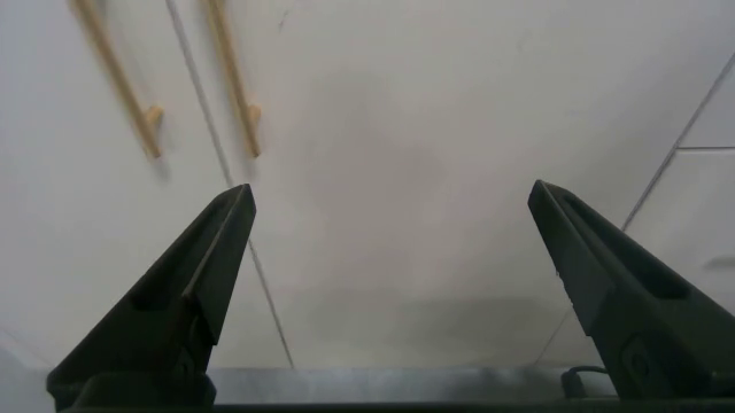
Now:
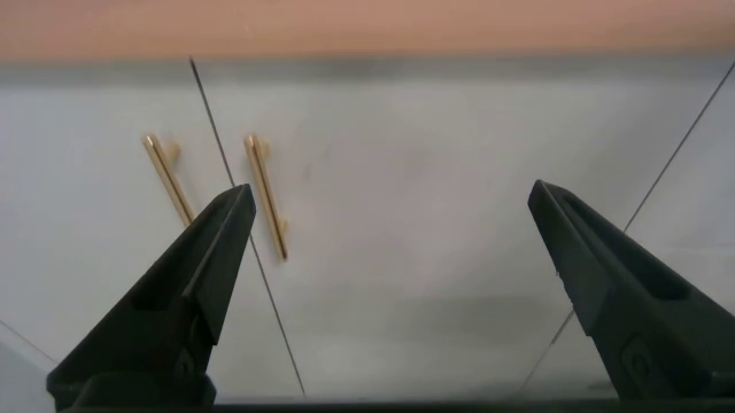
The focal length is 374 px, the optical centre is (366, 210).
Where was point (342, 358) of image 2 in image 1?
[336, 318]
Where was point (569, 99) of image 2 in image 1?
out of view
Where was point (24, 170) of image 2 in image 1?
out of view
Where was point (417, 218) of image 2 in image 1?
[433, 91]
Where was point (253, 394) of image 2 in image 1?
[232, 368]
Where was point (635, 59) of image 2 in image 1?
out of view
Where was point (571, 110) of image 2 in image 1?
out of view
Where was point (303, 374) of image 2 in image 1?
[290, 341]
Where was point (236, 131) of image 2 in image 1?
out of view
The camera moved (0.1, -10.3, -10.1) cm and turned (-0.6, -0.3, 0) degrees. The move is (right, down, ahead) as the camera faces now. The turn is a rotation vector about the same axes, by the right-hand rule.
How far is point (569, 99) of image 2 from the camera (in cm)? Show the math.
In image 1: out of view, so can't triangulate
Estimated depth: about 29.2 cm
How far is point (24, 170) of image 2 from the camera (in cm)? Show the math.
In image 1: out of view, so can't triangulate
Estimated depth: about 33.3 cm
